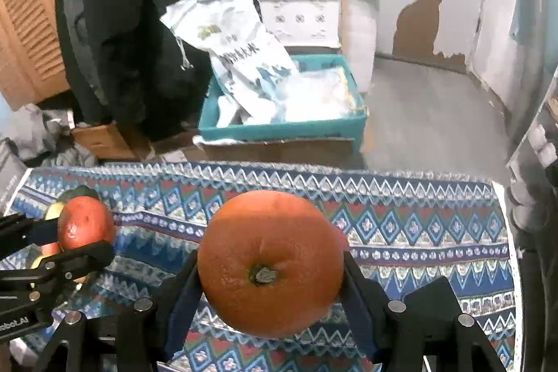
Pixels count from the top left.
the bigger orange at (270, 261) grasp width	5.4 cm
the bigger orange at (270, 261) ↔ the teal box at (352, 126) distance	46.2 cm
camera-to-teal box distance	48.0 cm
